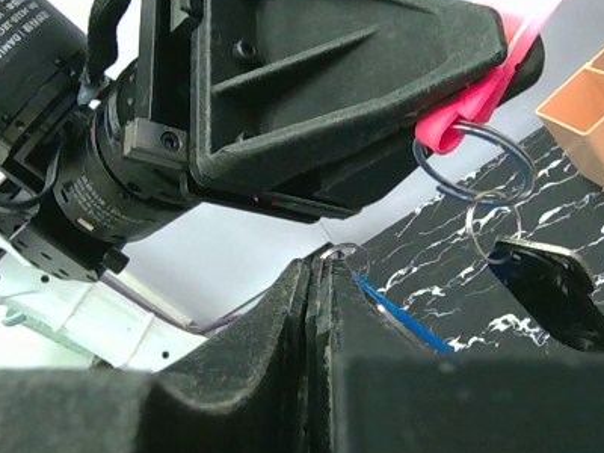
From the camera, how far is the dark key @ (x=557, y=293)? ~140 mm.
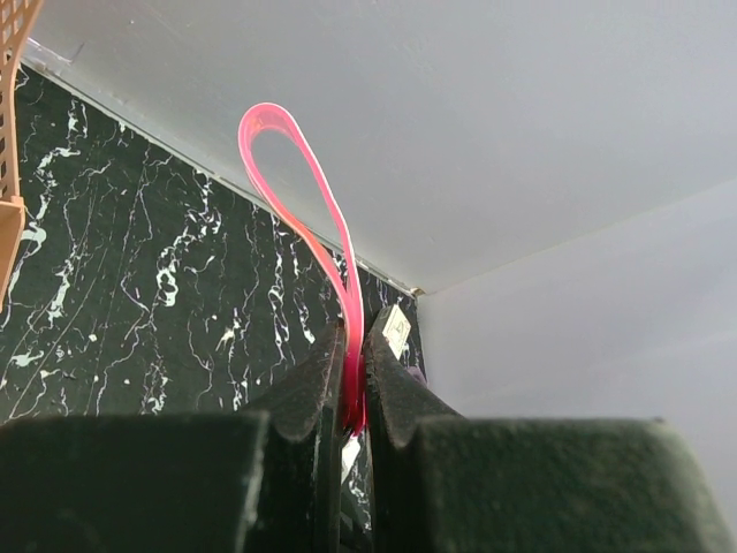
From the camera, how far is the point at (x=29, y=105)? ~426 mm.
